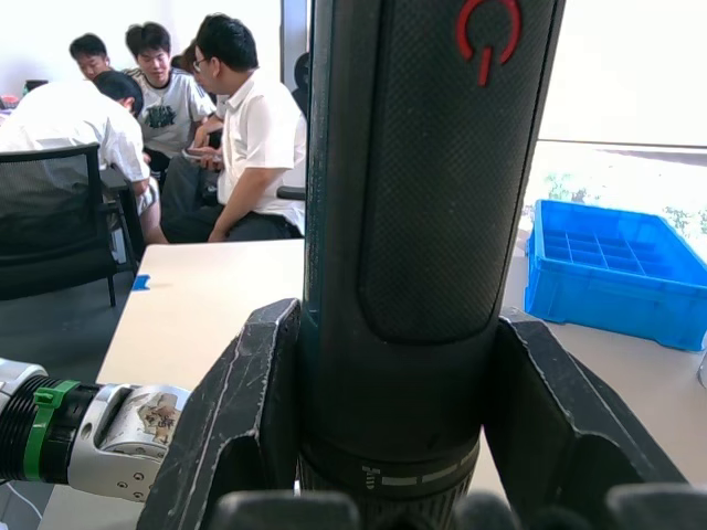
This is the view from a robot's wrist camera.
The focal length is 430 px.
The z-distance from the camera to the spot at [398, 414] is 2.8 in.
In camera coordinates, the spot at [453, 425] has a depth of 3.0 in.
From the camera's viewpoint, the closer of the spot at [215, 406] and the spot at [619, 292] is the spot at [215, 406].
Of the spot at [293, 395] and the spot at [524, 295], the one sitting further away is the spot at [524, 295].
